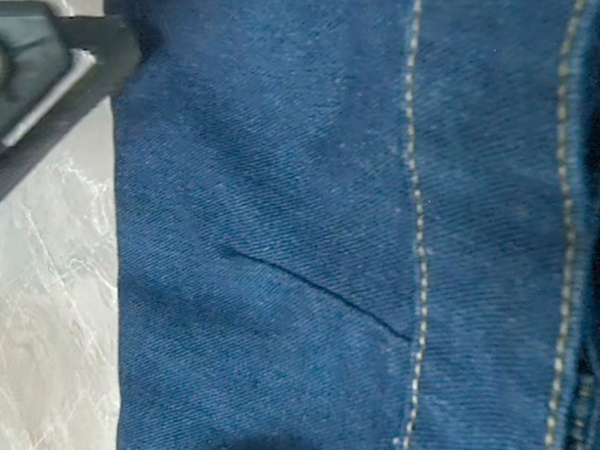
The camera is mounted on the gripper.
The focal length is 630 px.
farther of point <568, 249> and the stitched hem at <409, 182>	The stitched hem at <409, 182>.
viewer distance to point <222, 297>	22.5 cm.
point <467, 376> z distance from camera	13.9 cm.
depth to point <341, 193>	16.7 cm.
